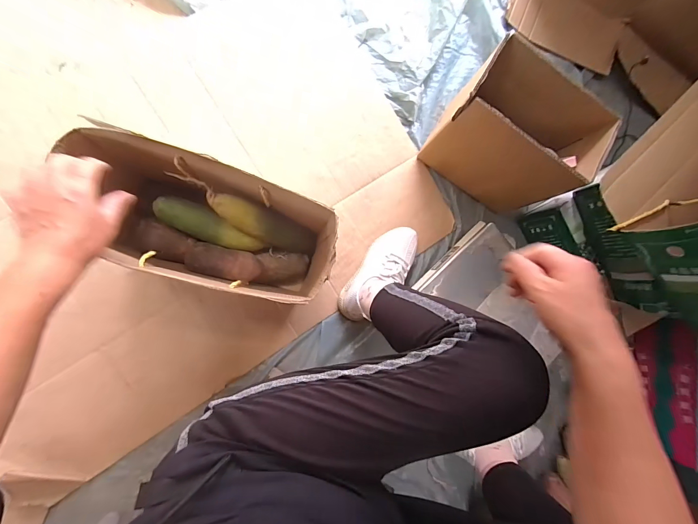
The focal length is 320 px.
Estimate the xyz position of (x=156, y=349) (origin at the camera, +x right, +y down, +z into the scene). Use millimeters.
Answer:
(-394, 179, 664)

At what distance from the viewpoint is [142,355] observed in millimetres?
656

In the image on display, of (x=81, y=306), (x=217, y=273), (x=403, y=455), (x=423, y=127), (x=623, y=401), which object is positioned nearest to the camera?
(x=623, y=401)

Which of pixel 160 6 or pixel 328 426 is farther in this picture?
pixel 160 6

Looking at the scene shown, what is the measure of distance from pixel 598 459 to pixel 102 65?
989 mm

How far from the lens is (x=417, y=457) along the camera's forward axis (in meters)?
0.348

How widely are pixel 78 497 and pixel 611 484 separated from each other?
87.2cm

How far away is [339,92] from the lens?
2.502 feet

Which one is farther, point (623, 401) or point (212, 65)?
point (212, 65)

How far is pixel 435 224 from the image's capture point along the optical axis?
2.522ft

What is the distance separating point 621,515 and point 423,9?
0.961 meters

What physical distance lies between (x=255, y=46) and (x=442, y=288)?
2.228 feet

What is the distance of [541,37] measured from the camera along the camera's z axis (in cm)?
87.5

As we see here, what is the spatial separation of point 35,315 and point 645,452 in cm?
51.8

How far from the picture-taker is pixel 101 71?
2.167ft

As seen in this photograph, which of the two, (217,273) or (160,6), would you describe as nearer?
(217,273)

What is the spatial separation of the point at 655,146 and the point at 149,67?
0.989 metres

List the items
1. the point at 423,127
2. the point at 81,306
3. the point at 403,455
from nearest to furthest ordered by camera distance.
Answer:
the point at 403,455
the point at 81,306
the point at 423,127

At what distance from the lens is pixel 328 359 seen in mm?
732

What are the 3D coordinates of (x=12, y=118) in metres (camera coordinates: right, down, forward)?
(-0.655, -0.279, 0.629)

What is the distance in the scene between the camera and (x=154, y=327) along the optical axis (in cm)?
66.5

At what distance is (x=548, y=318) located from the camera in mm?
303

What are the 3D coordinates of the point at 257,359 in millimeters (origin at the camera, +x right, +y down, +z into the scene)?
(-198, 209, 695)
